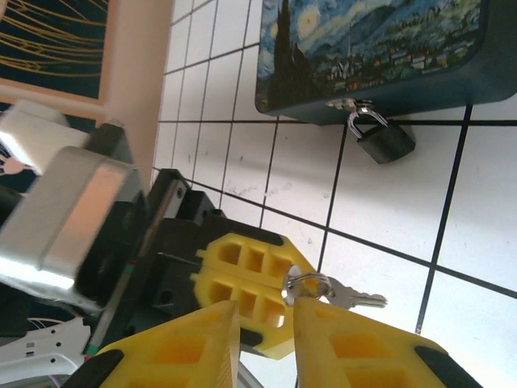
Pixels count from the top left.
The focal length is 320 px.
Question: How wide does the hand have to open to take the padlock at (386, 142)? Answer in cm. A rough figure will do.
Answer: About 3 cm.

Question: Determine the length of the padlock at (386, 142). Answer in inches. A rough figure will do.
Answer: About 2 in.

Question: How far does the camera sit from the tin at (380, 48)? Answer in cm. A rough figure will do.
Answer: About 18 cm.

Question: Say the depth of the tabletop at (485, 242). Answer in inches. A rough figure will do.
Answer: About 8 in.

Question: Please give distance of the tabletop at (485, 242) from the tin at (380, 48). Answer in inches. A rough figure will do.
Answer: About 5 in.

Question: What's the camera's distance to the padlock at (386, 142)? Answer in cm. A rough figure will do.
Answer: About 23 cm.

